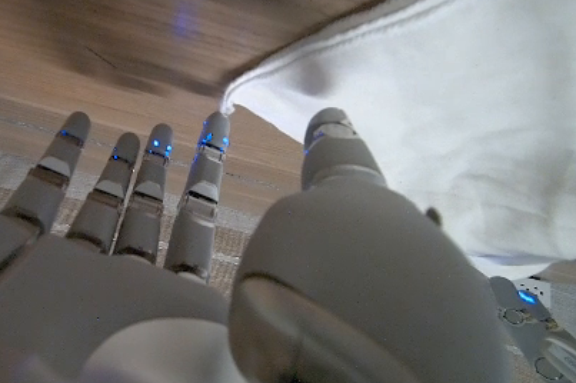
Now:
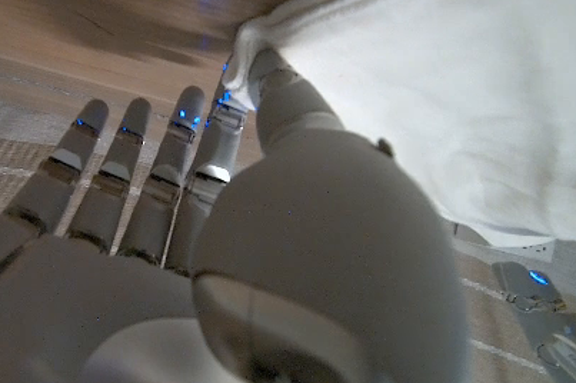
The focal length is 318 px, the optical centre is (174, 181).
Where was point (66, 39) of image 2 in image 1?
[73, 75]
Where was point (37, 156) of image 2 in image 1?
hidden
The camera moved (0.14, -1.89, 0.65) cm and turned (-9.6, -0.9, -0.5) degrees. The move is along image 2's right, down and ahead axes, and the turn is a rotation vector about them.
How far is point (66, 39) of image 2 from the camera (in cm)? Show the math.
Match in image 1: (73, 75)
Lens distortion: small, but non-square pixels can throw off triangulation
Estimated depth ≈ 17.3 cm
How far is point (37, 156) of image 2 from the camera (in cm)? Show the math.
Match in image 1: hidden, so can't triangulate
Estimated depth ≈ 59.5 cm
